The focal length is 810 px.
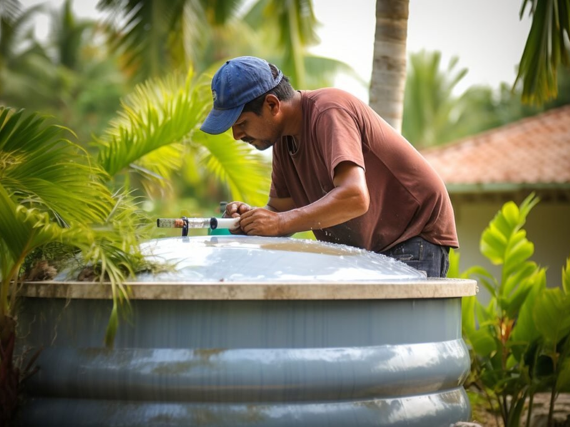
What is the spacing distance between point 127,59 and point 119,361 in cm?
1147

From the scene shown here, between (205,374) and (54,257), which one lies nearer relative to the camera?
(205,374)

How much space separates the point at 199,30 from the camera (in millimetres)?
13651

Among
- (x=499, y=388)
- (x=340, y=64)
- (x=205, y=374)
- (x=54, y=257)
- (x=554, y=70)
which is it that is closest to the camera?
(x=205, y=374)

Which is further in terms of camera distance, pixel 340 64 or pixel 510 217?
pixel 340 64

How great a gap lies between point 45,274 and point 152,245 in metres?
0.38

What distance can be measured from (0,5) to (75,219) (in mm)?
9280

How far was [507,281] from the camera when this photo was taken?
18.7 feet

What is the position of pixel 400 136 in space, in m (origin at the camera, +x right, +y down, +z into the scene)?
(0.48, -0.32, 3.36)

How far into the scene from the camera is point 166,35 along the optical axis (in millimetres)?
12701

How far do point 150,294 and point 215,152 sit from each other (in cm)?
380

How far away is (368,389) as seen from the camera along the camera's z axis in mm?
2534

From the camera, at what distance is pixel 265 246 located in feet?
9.39

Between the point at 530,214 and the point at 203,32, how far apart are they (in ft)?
20.5

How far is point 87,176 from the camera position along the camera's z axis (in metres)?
3.04

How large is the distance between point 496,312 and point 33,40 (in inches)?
1199

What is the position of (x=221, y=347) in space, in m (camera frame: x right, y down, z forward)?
(-0.19, 0.40, 2.42)

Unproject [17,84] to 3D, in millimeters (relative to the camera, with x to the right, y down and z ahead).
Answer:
(-9501, -4584, 28691)

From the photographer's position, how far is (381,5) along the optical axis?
232 inches

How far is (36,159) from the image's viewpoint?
2.89 m

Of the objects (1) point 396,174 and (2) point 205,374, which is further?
(1) point 396,174

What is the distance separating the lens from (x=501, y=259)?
5781mm

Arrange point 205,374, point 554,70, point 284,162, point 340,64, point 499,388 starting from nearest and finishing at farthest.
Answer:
point 205,374 → point 284,162 → point 499,388 → point 554,70 → point 340,64
